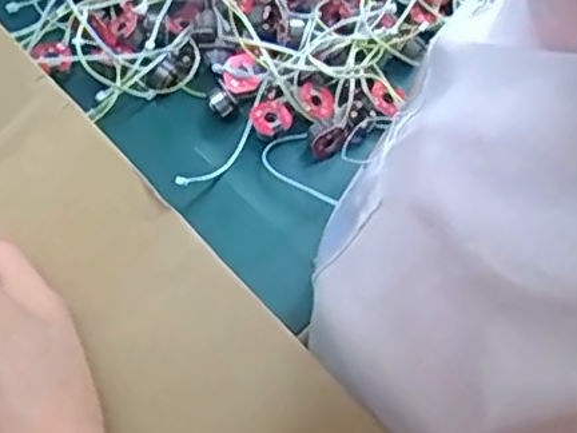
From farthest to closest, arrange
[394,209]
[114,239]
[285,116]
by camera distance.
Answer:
1. [285,116]
2. [114,239]
3. [394,209]

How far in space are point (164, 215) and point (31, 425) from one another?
0.091 metres

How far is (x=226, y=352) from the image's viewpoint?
10.06 inches

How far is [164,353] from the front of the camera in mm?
253

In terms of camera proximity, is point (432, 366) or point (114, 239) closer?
point (432, 366)

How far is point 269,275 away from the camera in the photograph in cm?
35.9

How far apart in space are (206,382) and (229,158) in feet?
0.525

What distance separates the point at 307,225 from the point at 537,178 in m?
0.210

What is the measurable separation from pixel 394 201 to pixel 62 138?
0.522 ft

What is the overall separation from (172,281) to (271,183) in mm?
125

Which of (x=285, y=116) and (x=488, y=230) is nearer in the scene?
(x=488, y=230)

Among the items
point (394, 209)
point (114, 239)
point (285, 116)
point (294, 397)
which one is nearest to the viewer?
point (394, 209)

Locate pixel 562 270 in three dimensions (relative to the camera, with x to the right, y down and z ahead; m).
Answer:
(0.055, 0.011, 0.154)

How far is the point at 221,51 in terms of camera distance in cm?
39.7

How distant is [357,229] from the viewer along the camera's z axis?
243mm

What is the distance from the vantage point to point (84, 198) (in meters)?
0.292

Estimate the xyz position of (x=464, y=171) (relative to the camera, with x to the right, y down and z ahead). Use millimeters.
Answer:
(41, -11, 181)

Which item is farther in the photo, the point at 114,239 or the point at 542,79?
the point at 114,239

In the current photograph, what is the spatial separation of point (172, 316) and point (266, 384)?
40 mm

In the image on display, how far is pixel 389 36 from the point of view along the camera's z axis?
0.408 metres

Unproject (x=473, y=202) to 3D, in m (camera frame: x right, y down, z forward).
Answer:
(0.042, -0.003, 0.177)

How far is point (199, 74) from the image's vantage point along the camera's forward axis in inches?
15.60

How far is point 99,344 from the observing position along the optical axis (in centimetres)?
25.5
